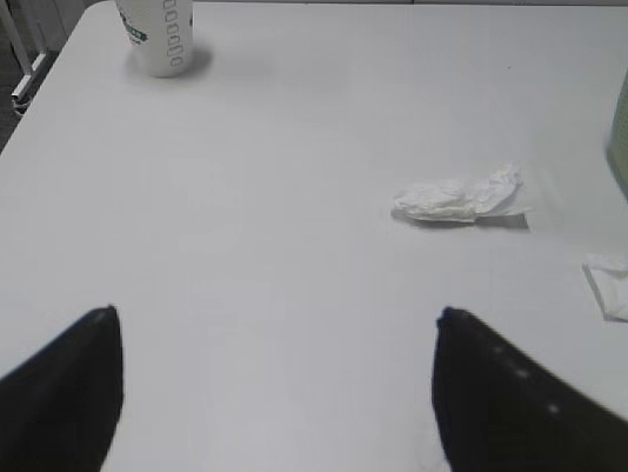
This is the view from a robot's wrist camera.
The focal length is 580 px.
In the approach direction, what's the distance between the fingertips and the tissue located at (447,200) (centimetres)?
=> approx. 31.3 centimeters
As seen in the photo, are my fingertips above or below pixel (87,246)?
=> below
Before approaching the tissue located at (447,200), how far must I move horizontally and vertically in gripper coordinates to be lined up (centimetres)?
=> right 13.4 centimeters; down 8.3 centimeters
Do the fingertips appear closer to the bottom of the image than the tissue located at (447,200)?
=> yes
